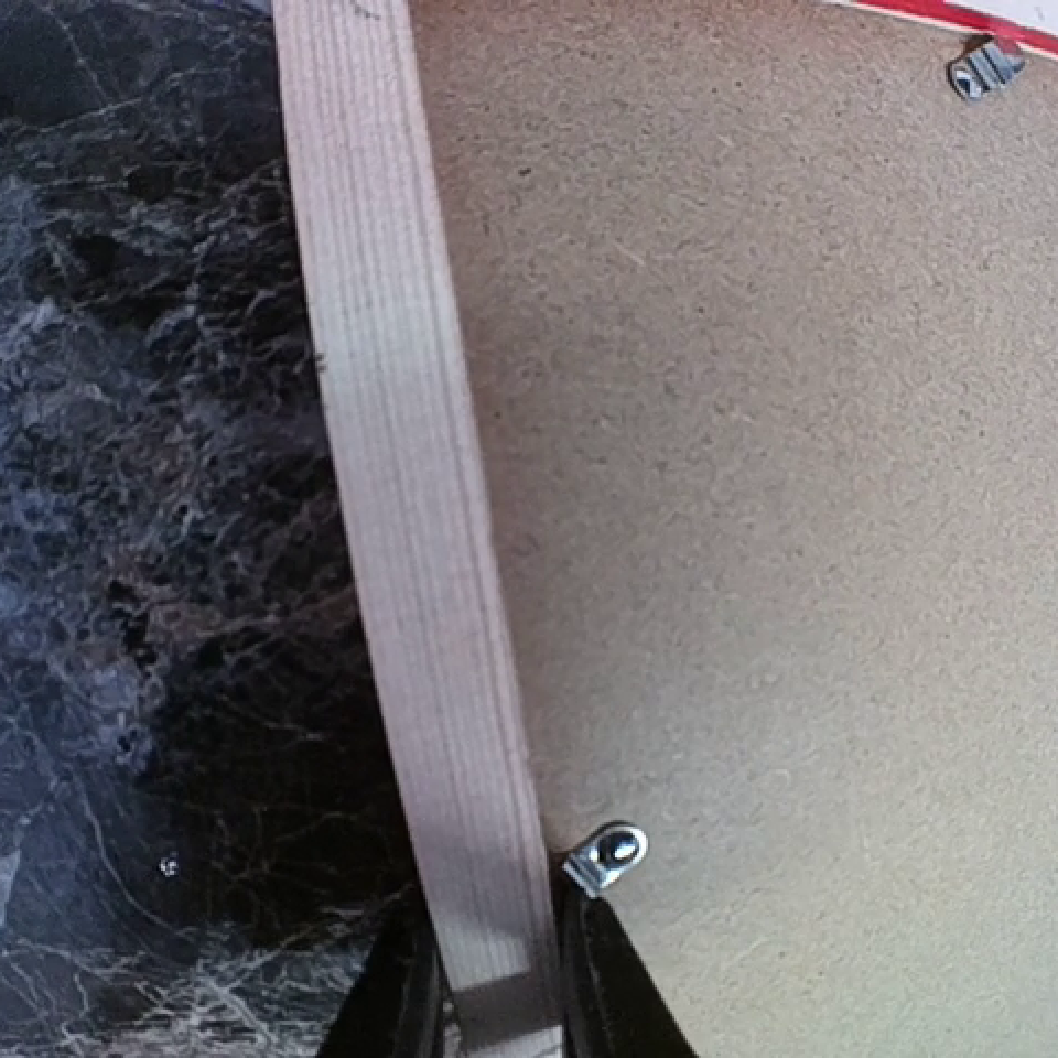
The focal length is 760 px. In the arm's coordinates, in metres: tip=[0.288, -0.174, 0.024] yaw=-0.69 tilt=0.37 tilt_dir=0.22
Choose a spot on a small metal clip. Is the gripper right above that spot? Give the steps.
Small metal clip: at (616, 847)
Going straight down, the gripper lands at: (485, 889)
Gap right in the picture: about 0.019 m
Gap up in the picture: about 0.007 m
Picture right, in the arm's axes = (cos(yaw), sin(yaw)) = (cos(-0.69), sin(-0.69)) = (0.771, -0.637)
Picture up, in the arm's axes = (-sin(yaw), cos(yaw)) = (0.637, 0.771)
Move = gap right * picture right + gap up * picture up = 0.019 * (0.771, -0.637) + 0.007 * (0.637, 0.771) = (0.019, -0.007) m
New position = tip + move = (0.288, -0.174) + (0.019, -0.007) = (0.307, -0.181) m
Distance to move = sqrt(0.019^2 + (-0.007)^2) = 0.02025 m
Lined up (within 0.02 m)? 0.02025 >= 0.02, so no
